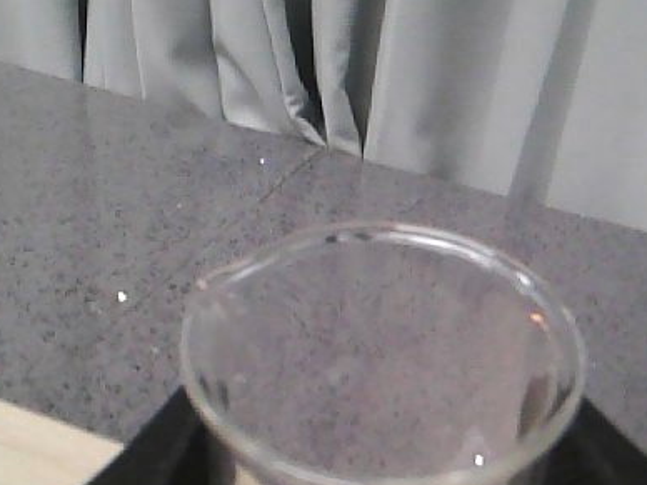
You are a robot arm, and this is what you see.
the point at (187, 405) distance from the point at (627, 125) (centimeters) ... 47.4
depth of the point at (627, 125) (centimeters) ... 51.8
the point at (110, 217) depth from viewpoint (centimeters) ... 45.7
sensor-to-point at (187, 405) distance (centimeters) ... 10.6
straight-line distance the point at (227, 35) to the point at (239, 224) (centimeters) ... 17.2
